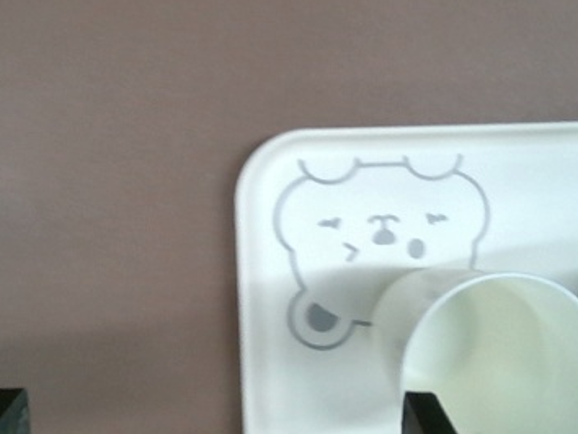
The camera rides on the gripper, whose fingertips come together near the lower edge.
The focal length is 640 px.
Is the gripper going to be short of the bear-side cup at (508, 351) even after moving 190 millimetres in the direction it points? nope
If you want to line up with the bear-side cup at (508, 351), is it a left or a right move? right
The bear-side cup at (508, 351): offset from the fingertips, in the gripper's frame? right by 129 millimetres, down by 27 millimetres, forward by 130 millimetres
